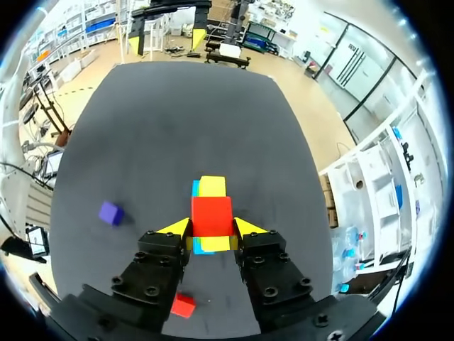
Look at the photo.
How much jaw opening does the red cube near 211,213 require in millimetres? Answer in a sentence. -> The red cube near 211,213 measures 31 mm across.
Tell me how far into the scene the small purple cube near 111,213 sits, measured from the camera. Measure in millimetres. Answer in a sentence. -> From the viewpoint of this photo, the small purple cube near 111,213 is 183 mm away.
How far from the camera would you say the red cube near 211,213 is in millimetres? Answer in a sentence. -> In this image, the depth of the red cube near 211,213 is roughly 112 mm.
